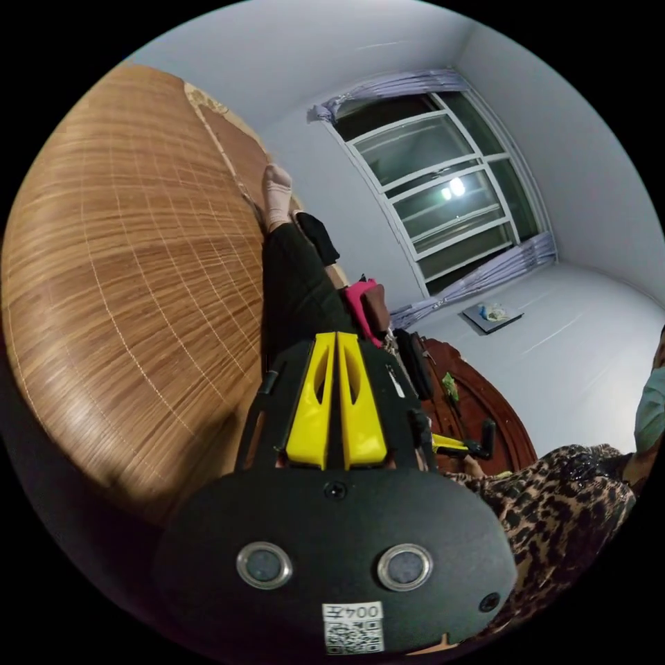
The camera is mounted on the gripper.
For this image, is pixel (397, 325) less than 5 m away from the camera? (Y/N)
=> Y
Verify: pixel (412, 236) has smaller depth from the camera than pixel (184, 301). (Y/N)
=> N
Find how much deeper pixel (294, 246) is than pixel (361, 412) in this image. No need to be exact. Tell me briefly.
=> 0.4 m more distance.
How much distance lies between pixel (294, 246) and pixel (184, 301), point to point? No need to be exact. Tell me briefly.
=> Looks like 0.3 m.
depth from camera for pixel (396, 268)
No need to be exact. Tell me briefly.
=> About 2.0 m.
